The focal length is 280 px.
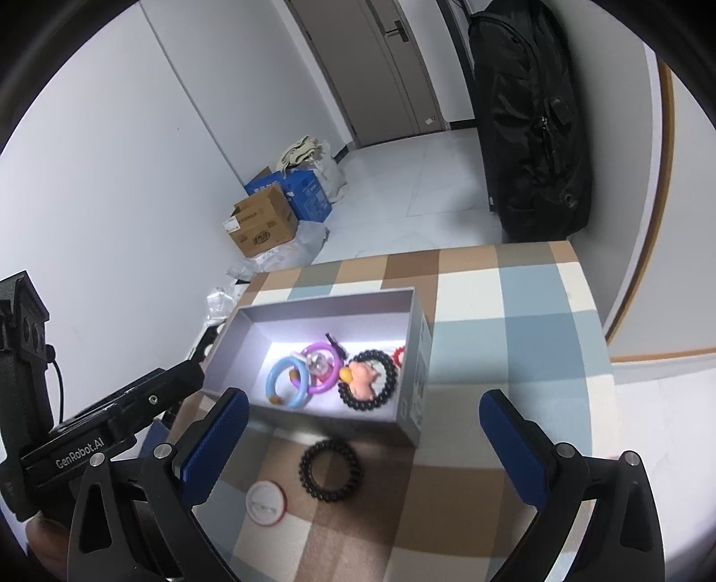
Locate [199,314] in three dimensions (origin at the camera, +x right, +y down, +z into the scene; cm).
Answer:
(-70.4, 1.4, 101.6)

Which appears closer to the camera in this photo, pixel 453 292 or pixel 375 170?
pixel 453 292

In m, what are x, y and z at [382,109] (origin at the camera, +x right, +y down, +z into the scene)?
(0.142, -1.735, 1.923)

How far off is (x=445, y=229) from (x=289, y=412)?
1013 mm

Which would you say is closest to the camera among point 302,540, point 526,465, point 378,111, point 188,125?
point 526,465

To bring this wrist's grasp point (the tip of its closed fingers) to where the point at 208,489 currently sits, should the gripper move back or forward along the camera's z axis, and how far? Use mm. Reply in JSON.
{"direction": "back", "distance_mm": 67}

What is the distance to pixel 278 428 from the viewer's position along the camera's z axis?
0.22 meters

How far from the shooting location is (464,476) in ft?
0.49

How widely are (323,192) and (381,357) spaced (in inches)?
53.97

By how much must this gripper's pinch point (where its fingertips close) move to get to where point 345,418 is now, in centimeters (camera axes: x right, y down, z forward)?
(-1.2, 2.3, 1.5)

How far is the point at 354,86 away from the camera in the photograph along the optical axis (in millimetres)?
1776

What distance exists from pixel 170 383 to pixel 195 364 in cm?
2.1

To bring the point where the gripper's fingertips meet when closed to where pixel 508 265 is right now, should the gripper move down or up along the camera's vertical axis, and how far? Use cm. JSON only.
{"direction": "up", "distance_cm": 8.2}

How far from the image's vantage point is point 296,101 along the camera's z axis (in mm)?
1554

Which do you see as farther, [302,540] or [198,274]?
[198,274]

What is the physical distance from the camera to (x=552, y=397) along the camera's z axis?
0.15 metres

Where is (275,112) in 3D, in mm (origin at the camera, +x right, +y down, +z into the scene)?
(-584, -1288, 1380)

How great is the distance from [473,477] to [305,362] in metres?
0.16

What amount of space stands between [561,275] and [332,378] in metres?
0.23

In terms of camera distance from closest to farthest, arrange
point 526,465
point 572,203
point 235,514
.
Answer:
1. point 526,465
2. point 235,514
3. point 572,203

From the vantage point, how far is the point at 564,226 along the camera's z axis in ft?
1.11

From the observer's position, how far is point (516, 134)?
0.28 metres

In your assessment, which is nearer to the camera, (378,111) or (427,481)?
(427,481)

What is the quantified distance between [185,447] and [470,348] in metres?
0.20

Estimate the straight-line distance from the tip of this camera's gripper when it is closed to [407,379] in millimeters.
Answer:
34

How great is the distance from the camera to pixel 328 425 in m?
0.17

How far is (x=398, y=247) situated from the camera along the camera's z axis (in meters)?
1.06
